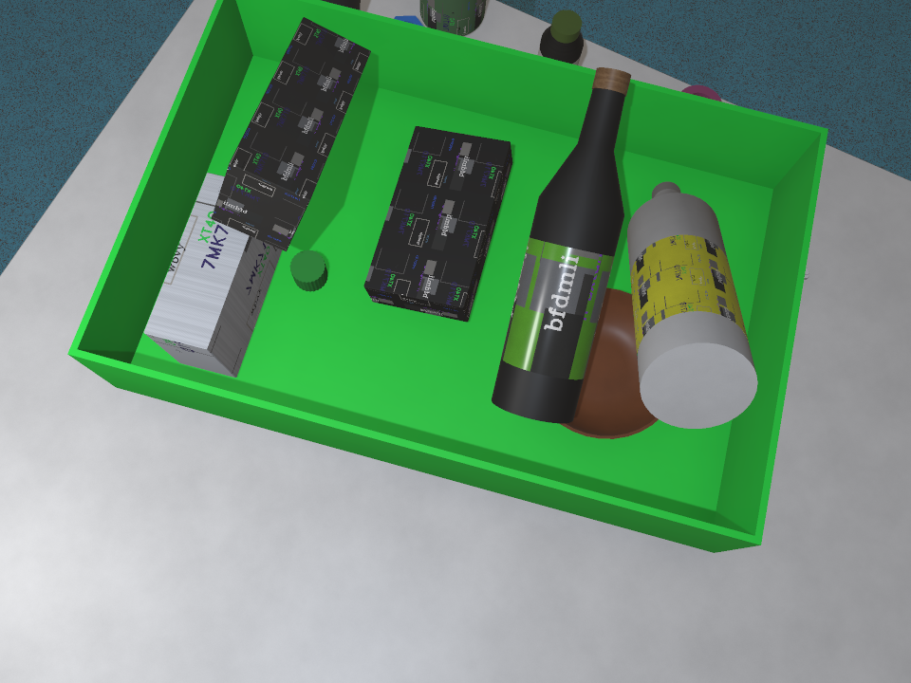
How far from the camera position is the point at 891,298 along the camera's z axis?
90.0cm

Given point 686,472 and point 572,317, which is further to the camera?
point 686,472

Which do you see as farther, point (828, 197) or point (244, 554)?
point (828, 197)

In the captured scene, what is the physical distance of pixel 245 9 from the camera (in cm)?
87.6

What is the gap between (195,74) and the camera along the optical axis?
0.820 meters

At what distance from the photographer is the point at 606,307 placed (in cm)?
86.4

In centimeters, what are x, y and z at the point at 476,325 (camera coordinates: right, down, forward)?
(2.2, -1.6, 87.3)

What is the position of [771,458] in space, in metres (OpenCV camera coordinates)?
(0.266, 0.099, 0.725)

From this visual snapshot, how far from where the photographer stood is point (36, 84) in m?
1.923

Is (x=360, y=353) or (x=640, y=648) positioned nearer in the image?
(x=640, y=648)

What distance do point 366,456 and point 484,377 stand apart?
140 millimetres

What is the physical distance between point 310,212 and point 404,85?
0.568 feet

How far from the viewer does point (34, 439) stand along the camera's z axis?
82.8 centimetres

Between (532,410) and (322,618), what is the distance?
0.904ft

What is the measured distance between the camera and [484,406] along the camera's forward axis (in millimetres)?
849

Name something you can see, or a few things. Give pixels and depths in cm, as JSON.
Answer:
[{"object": "box", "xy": [439, 223], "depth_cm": 85.1}, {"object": "bottle", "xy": [686, 314], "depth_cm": 67.0}]

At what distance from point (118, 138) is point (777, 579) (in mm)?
807

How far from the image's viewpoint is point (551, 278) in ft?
2.375
